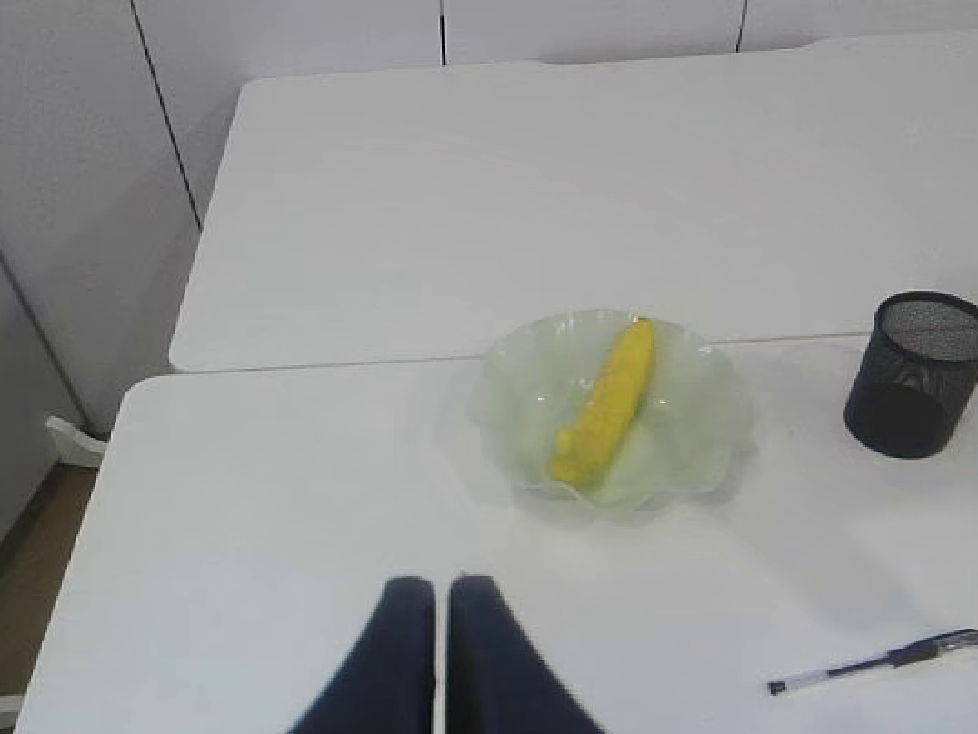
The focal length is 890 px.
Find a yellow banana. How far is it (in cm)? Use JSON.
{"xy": [586, 446], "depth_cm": 67.1}
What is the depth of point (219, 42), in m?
1.220
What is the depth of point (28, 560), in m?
1.622
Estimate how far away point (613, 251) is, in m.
0.921
